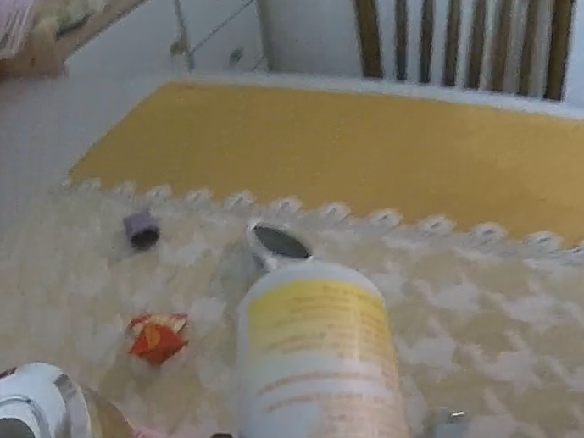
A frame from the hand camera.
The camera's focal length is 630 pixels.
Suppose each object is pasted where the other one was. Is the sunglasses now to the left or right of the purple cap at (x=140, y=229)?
left
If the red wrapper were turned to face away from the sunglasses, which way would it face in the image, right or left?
left
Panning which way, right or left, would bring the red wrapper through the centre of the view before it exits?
left
